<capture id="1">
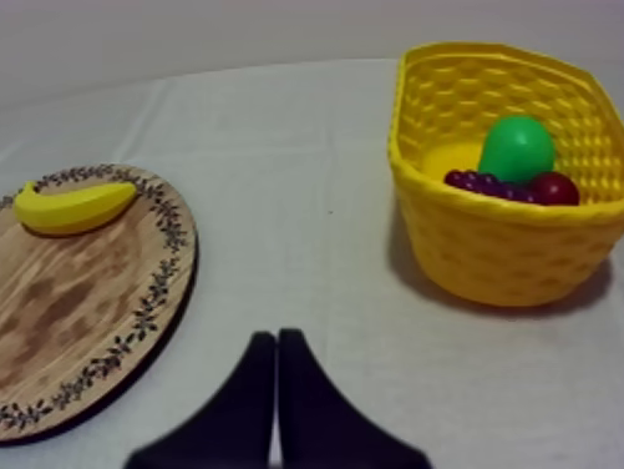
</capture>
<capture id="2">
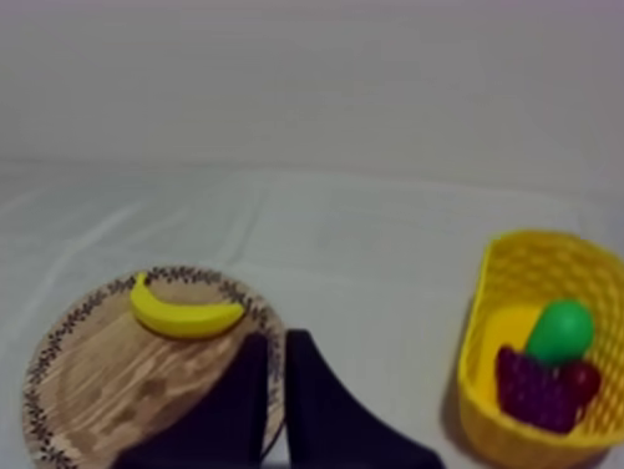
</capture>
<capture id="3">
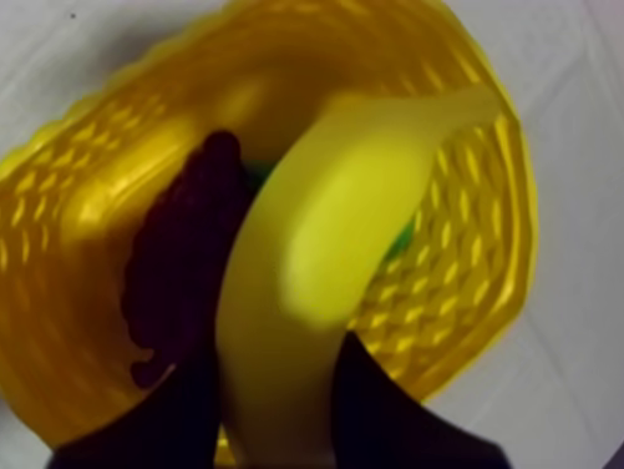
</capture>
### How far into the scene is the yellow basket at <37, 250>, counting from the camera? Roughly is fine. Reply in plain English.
Looks like 18 cm.

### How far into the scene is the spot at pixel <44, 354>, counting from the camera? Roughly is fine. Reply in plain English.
The depth is 17 cm.

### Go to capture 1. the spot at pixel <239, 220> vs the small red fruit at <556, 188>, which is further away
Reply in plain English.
The spot at pixel <239, 220> lies farther out.

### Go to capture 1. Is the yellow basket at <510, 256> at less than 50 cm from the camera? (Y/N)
Y

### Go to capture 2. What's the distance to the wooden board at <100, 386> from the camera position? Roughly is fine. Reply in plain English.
I'd estimate 46 cm.

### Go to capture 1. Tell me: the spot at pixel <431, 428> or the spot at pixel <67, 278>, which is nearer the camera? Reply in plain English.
Should be the spot at pixel <431, 428>.

